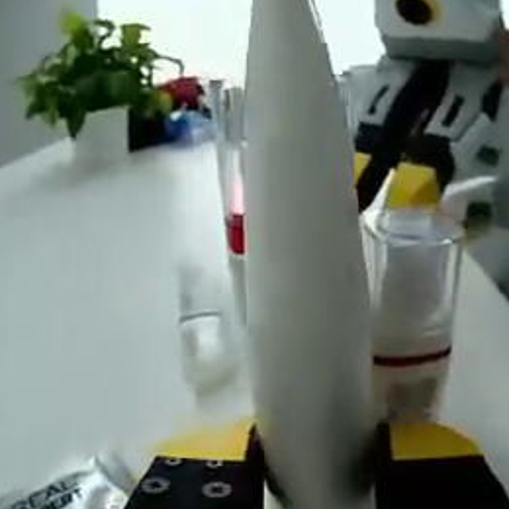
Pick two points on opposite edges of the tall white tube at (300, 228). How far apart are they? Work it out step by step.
Real size: about 2.2 cm
Edge pixels: (246, 232), (360, 225)
Apparent size = sqrt((360 - 246)^2 + (232 - 225)^2) = 114 px
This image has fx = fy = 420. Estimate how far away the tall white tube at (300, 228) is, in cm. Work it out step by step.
Distance = focal length * real size / apparent size = 420 * 2.2 / 114 = 8.1 cm
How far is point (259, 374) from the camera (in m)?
0.086
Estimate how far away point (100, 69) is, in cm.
78.2
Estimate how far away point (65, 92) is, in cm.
75.2
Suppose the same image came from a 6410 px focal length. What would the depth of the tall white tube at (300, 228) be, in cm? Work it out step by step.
Distance = focal length * real size / apparent size = 6410 * 2.2 / 114 = 123.7 cm
